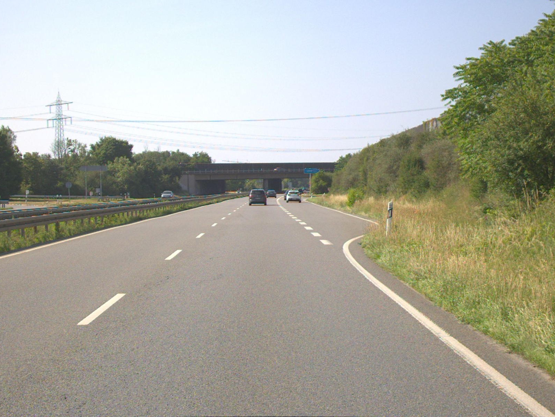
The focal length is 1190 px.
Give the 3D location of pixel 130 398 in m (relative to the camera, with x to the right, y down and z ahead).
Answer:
(-1.08, 1.38, 8.74)

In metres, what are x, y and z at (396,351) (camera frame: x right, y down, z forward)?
(1.10, 1.32, 11.06)

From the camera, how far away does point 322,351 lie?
11.2 meters

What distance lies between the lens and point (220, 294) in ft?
56.4

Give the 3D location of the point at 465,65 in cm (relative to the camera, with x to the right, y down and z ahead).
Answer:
(729, -551, 4611)

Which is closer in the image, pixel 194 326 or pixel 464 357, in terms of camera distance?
pixel 464 357

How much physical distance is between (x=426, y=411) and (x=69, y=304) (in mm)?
8141

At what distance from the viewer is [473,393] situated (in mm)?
9094

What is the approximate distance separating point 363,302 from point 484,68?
2998 cm

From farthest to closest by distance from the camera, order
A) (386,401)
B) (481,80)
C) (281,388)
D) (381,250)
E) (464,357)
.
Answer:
(481,80) > (381,250) > (464,357) > (281,388) > (386,401)

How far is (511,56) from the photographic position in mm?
44380

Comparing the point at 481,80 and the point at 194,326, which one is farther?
the point at 481,80

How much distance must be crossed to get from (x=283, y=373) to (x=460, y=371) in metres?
1.49

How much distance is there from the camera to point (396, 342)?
12.0 meters

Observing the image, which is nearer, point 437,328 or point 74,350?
point 74,350

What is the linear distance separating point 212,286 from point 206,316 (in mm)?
4325

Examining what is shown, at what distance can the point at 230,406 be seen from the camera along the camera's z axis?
27.5 feet

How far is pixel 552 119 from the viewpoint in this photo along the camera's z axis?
31.8m

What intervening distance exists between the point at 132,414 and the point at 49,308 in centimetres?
711

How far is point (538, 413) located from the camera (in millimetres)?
8205

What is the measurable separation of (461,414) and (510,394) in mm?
909

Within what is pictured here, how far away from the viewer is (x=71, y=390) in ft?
29.7

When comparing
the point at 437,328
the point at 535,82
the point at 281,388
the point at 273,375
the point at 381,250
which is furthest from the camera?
the point at 535,82
